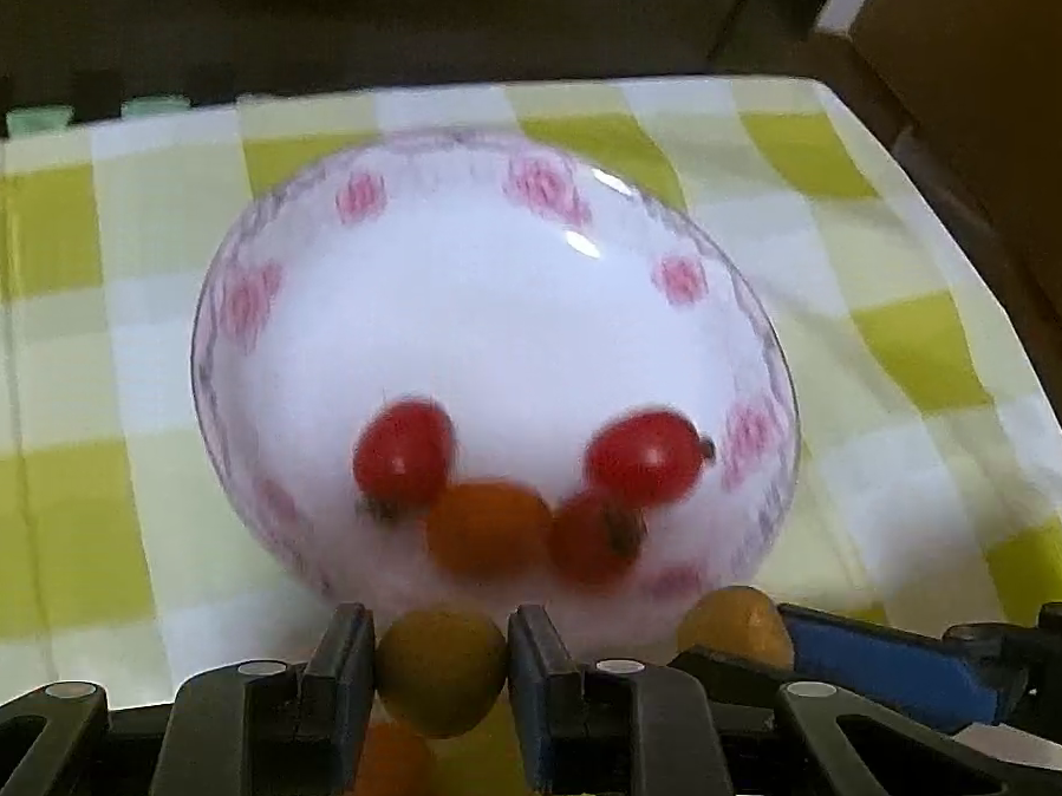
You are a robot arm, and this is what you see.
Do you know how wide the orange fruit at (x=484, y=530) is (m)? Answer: 0.032 metres.
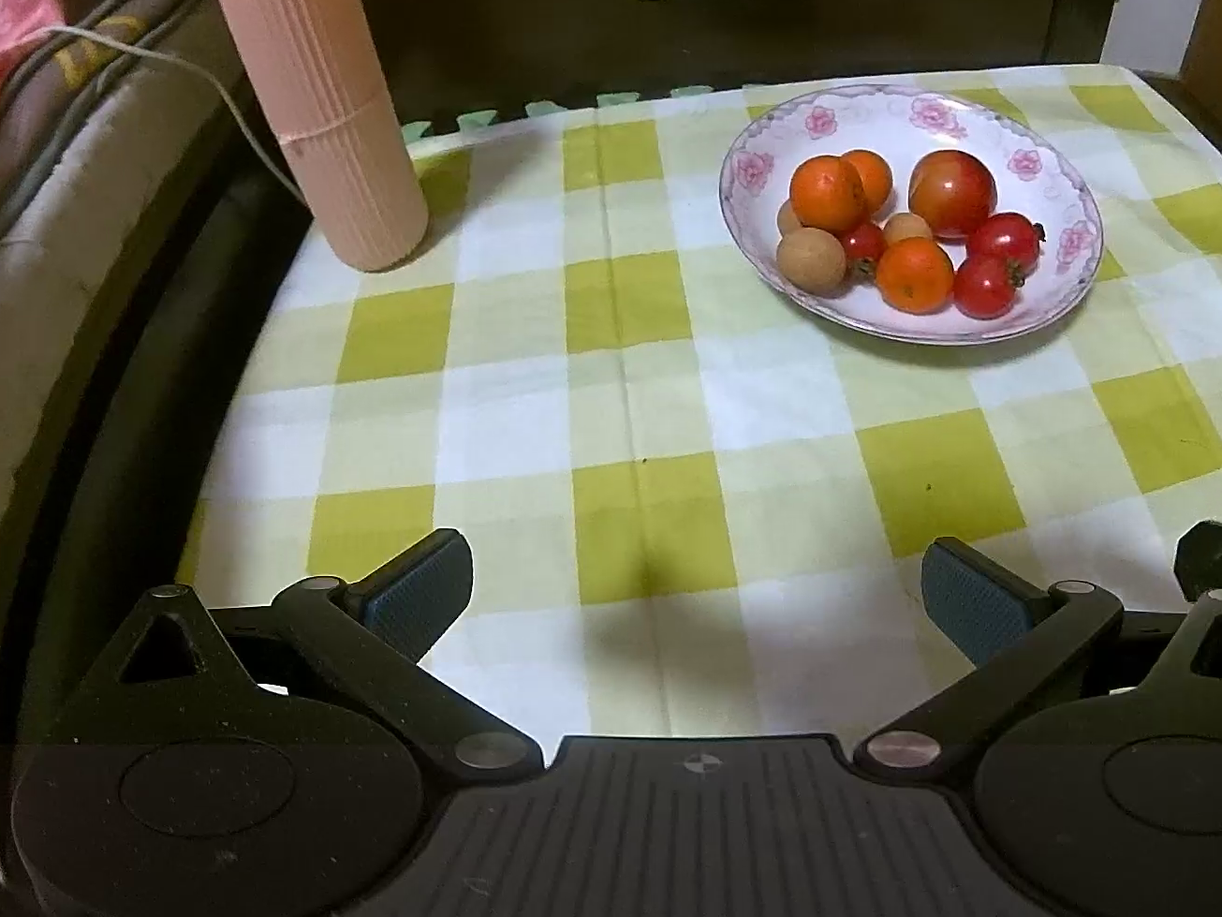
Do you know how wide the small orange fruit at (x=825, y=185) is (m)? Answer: 0.031 metres.
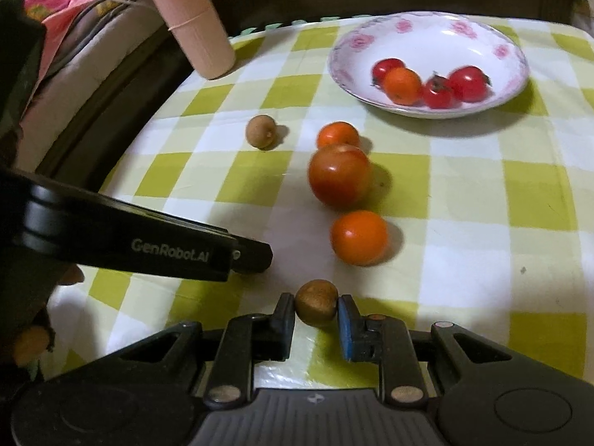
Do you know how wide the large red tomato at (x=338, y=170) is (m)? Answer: 0.041 metres.
